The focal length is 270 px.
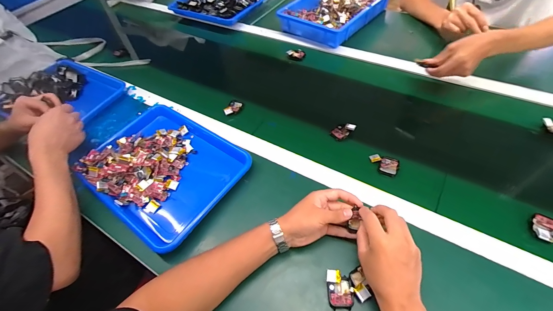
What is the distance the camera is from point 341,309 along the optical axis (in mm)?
398

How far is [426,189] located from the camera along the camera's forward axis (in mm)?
506

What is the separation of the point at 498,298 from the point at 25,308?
2.342ft

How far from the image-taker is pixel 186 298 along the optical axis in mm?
368

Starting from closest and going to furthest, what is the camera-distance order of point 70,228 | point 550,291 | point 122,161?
point 550,291
point 70,228
point 122,161

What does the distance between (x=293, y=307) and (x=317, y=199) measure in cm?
16.7

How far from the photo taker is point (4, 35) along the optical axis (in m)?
0.739

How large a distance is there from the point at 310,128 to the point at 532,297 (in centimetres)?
44.4

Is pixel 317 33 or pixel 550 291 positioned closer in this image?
pixel 550 291

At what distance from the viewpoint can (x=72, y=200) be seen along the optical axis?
0.502 metres

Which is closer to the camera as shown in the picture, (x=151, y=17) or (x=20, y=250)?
(x=20, y=250)

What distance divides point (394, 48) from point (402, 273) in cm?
71.0

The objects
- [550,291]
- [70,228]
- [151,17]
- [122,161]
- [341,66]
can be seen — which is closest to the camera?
[550,291]

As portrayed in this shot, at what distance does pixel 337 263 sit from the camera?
0.434 metres

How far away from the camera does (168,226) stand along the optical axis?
49.6cm

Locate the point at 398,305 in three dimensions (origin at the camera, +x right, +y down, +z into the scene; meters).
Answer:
(0.152, 0.188, 0.332)

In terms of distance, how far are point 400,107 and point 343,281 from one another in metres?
0.650

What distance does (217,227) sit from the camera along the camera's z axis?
0.498m

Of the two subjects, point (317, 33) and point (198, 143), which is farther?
point (317, 33)

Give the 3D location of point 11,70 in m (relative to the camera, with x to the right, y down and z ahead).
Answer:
(-0.789, -0.252, 0.789)

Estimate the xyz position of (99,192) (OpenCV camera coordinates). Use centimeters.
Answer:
(-34.8, 7.2, 52.0)

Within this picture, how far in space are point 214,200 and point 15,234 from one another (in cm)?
30.1

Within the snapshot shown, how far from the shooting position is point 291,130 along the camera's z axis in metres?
0.605
